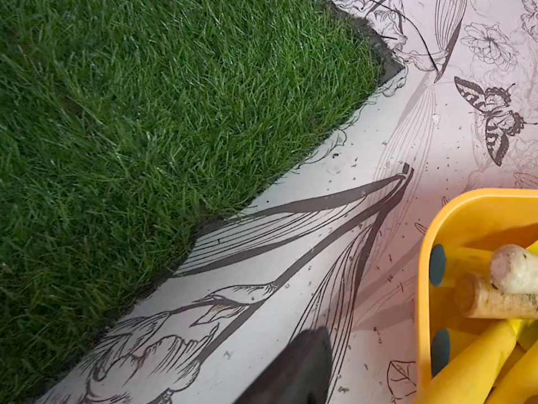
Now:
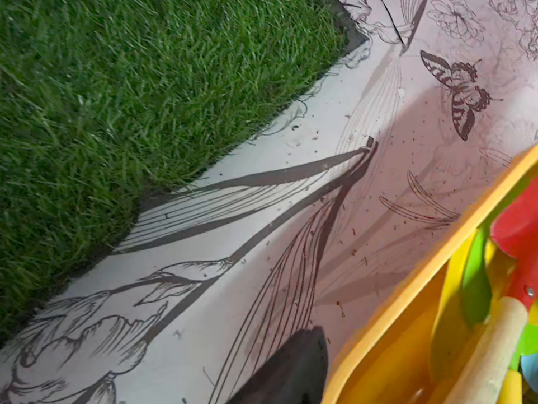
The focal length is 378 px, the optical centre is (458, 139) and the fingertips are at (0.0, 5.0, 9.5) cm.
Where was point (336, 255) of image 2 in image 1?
[374, 281]
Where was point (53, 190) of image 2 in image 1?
[124, 219]
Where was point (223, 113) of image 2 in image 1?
[271, 144]
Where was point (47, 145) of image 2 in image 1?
[119, 177]
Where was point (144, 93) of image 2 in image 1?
[201, 128]
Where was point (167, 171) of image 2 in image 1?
[220, 200]
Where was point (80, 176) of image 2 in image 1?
[146, 205]
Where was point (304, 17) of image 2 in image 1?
[344, 50]
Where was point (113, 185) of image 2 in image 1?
[174, 214]
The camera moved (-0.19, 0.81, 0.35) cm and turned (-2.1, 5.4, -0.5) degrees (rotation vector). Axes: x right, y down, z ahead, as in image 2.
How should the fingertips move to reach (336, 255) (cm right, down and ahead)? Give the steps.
In image 1: (374, 281)
Lens distortion: small, but non-square pixels can throw off triangulation
Estimated depth ≈ 24.5 cm
Right of the camera ≈ -7.9 cm
Down from the camera ≈ 7.1 cm
Offset = (right, down, depth) - fingertips = (-7.9, 7.1, 24.5) - (0.0, 5.0, 9.5) = (-7.9, 2.1, 15.0) cm
Between the fingers? no
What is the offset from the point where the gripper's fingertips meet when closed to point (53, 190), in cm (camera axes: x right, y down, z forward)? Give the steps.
In image 1: (124, 219)
Lens distortion: small, but non-square pixels can throw off triangulation
Estimated depth ≈ 18.1 cm
Right of the camera = (x - centre x) × depth / focal length = (53 - 458) × 18.1 / 378 = -19.4 cm
Down from the camera = (y - centre y) × depth / focal length = (190 - 139) × 18.1 / 378 = 2.4 cm
Offset = (right, down, depth) - fingertips = (-19.4, 2.4, 18.1) - (0.0, 5.0, 9.5) = (-19.4, -2.6, 8.6) cm
Between the fingers? no
